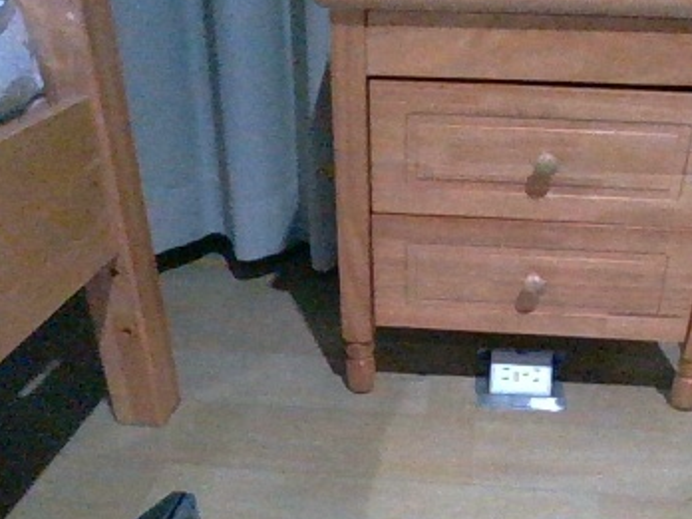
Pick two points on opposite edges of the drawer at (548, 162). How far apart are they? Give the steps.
Actual size: about 14.1 cm
Edges: (546, 219), (553, 86)
Apparent size = sqrt((553 - 546)^2 + (219 - 86)^2) = 133 px
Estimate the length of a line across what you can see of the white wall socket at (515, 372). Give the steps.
Actual size: about 7.9 cm
Edges: (490, 372), (551, 372)
Apparent size = 551 - 490 = 61 px
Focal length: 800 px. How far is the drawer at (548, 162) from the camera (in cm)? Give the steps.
Distance from the camera = focal length * actual size / apparent size = 800 * 14.1 / 133 = 84.8 cm
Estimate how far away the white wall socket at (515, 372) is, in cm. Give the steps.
Distance from the camera = focal length * actual size / apparent size = 800 * 7.9 / 61 = 103.6 cm
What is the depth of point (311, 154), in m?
1.162
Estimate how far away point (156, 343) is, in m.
0.905
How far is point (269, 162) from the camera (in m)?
1.175
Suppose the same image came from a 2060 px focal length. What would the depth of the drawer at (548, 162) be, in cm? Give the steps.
Distance from the camera = focal length * actual size / apparent size = 2060 * 14.1 / 133 = 218.4 cm
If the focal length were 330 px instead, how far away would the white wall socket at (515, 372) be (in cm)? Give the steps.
Distance from the camera = focal length * actual size / apparent size = 330 * 7.9 / 61 = 42.7 cm
